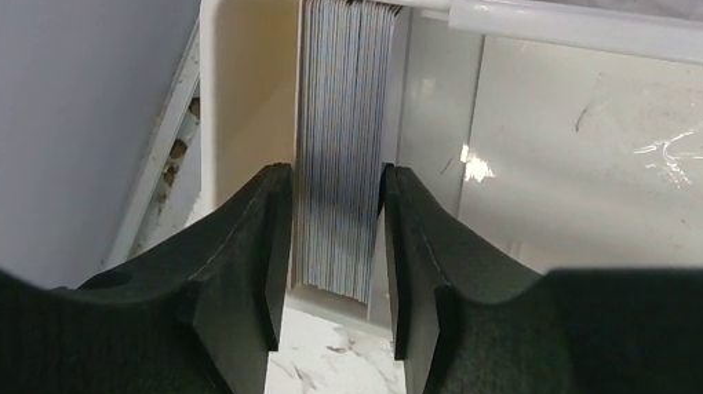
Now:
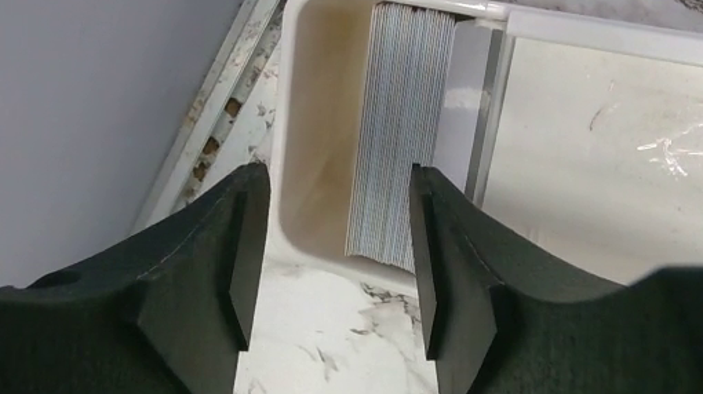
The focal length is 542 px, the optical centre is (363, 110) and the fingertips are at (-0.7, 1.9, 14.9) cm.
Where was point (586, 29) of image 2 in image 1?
[544, 19]
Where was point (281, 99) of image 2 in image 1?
[207, 105]
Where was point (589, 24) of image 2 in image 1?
[547, 12]
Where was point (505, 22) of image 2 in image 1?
[447, 13]
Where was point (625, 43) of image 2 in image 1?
[595, 34]
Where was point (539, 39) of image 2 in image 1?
[489, 31]
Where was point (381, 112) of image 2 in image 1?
[319, 121]
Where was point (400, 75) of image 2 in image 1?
[336, 77]
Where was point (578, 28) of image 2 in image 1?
[533, 18]
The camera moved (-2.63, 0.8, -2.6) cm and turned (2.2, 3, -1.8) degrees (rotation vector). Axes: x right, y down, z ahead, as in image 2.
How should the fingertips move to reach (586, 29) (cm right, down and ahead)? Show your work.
In image 1: (544, 19)
Lens distortion: small
Corrected for the turn = (544, 19) rotated by (-2.2, -3, 1.8) degrees = (514, 47)
Parallax in x = 514 - 586 = -72 px
Pixels from centre = 514 - 363 = 151 px
Depth = (focal length * move right - pixels from centre * move ahead) / parallax = (542 * (-2.63) - 151 * (-2.6)) / (-72) = (-1425.46 - (-392.6)) / (-72) = -1032.86 / (-72) = 14.3 cm
Right of the camera = (x - centre x) * depth / focal length = (586 - 363) * 14.3 / 542 = 5.9 cm
Down from the camera = (y - centre y) * depth / focal length = (29 - 110) * 14.3 / 542 = -2.1 cm
From the fingertips = (right, down, depth) - fingertips = (5.9, -2.1, 14.3) - (-0.7, 1.9, 14.9) = (6.6, -4.0, -0.6) cm
Between the fingers? no
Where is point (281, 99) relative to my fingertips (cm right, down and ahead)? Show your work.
In image 1: (207, 105)
Lens distortion: small
Corrected for the turn = (207, 105) rotated by (-2.2, -3, 1.8) degrees = (176, 120)
Parallax in x = 176 - 281 = -105 px
Pixels from centre = 176 - 363 = -187 px
Depth = (focal length * move right - pixels from centre * move ahead) / parallax = (542 * (-2.63) - (-187) * (-2.6)) / (-105) = (-1425.46 - 486.2) / (-105) = -1911.66 / (-105) = 18.2 cm
Right of the camera = (x - centre x) * depth / focal length = (281 - 363) * 18.2 / 542 = -2.8 cm
Down from the camera = (y - centre y) * depth / focal length = (99 - 110) * 18.2 / 542 = -0.4 cm
From the fingertips = (right, down, depth) - fingertips = (-2.8, -0.4, 18.2) - (-0.7, 1.9, 14.9) = (-2.1, -2.3, 3.3) cm
Between the fingers? no
